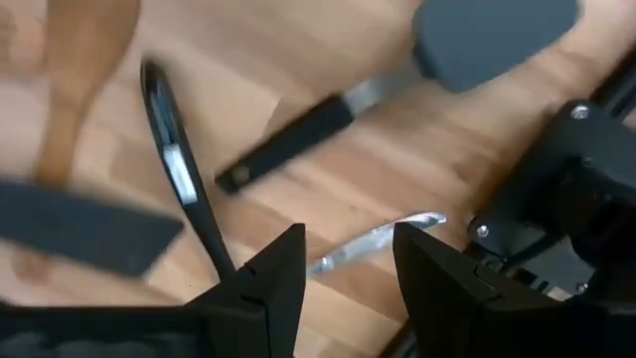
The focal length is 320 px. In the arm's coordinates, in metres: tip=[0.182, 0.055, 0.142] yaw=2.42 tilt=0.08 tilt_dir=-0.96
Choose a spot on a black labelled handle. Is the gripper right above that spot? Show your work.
Black labelled handle: at (328, 118)
Where the gripper would land: (353, 139)
Gap right in the picture ≈ -0.019 m
Gap up in the picture ≈ 0.017 m
Picture right, in the arm's axes = (cos(yaw), sin(yaw)) = (cos(2.42), sin(2.42)) = (-0.751, 0.661)
Picture up, in the arm's axes = (-sin(yaw), cos(yaw)) = (-0.661, -0.751)
Move = gap right × picture right + gap up × picture up = -0.019 × (-0.751, 0.661) + 0.017 × (-0.661, -0.751) = (0.003, -0.025) m
Target = tip + move = (0.182, 0.055) + (0.003, -0.025) = (0.185, 0.030) m
Distance to move = √(0.003² + (-0.025)²) = 0.025 m
Lined up (within 0.02 m)? 0.025 ≥ 0.02, so no
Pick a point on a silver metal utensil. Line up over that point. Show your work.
Silver metal utensil: at (374, 242)
Where the gripper would land: (353, 139)
Gap right in the picture ≈ 0.020 m
Gap up in the picture ≈ -0.088 m
Picture right, in the arm's axes = (cos(yaw), sin(yaw)) = (cos(2.42), sin(2.42)) = (-0.751, 0.661)
Picture up, in the arm's axes = (-sin(yaw), cos(yaw)) = (-0.661, -0.751)
Move = gap right × picture right + gap up × picture up = 0.020 × (-0.751, 0.661) + (-0.088) × (-0.661, -0.751) = (0.043, 0.079) m
Target = tip + move = (0.182, 0.055) + (0.043, 0.079) = (0.225, 0.134) m
Distance to move = √(0.043² + 0.079²) = 0.090 m
Lined up before the move (within 0.02 m)? 0.090 ≥ 0.02, so no
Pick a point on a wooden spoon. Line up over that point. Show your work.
Wooden spoon: at (91, 25)
Where the gripper would land: (353, 139)
Gap right in the picture ≈ -0.192 m
Gap up in the picture ≈ 0.083 m
Picture right, in the arm's axes = (cos(yaw), sin(yaw)) = (cos(2.42), sin(2.42)) = (-0.751, 0.661)
Picture up, in the arm's axes = (-sin(yaw), cos(yaw)) = (-0.661, -0.751)
Move = gap right × picture right + gap up × picture up = -0.192 × (-0.751, 0.661) + 0.083 × (-0.661, -0.751) = (0.089, -0.189) m
Target = tip + move = (0.182, 0.055) + (0.089, -0.189) = (0.271, -0.134) m
Distance to move = √(0.089² + (-0.189)²) = 0.209 m
Lined up before the move (within 0.02 m)? 0.209 ≥ 0.02, so no
